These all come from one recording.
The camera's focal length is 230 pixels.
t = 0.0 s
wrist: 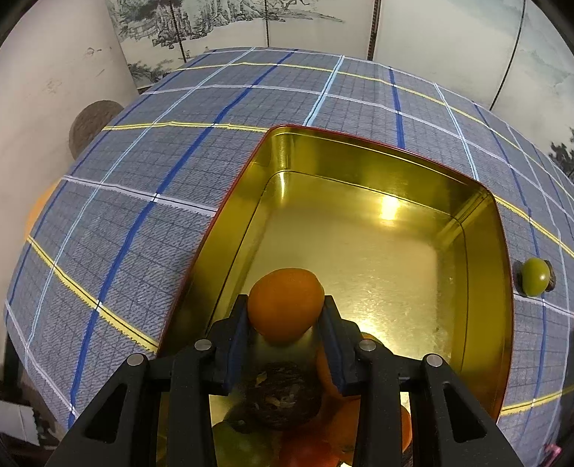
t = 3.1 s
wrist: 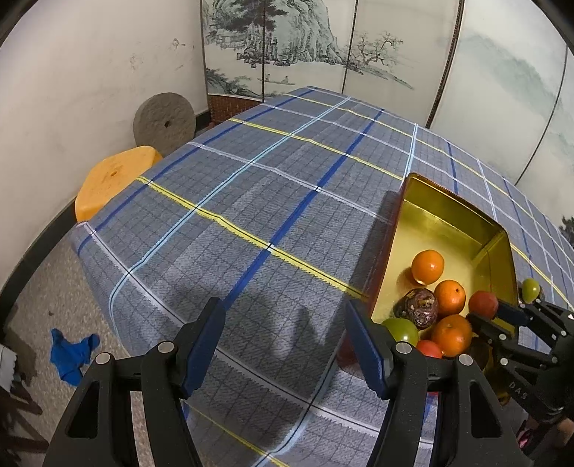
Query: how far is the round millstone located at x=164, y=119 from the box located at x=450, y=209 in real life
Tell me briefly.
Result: About 154.6 cm.
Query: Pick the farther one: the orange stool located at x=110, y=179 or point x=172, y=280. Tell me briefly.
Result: It would be the orange stool located at x=110, y=179.
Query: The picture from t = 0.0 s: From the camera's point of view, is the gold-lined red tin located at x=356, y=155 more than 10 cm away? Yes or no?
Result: yes
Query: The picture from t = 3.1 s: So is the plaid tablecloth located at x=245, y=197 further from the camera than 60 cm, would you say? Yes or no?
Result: no
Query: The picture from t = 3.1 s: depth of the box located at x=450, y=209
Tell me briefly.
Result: The box located at x=450, y=209 sits about 25.1 cm away.
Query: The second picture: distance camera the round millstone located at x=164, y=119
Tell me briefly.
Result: It's 119.1 cm away.
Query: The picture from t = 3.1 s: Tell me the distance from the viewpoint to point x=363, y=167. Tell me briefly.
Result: Point x=363, y=167 sits about 33.0 cm away.
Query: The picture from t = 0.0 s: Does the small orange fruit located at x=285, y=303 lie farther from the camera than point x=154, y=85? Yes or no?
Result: no
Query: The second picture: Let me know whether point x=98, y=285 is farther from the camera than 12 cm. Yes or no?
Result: yes
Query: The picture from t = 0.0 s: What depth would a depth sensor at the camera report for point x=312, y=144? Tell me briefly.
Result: It's roughly 15.2 cm from the lens.
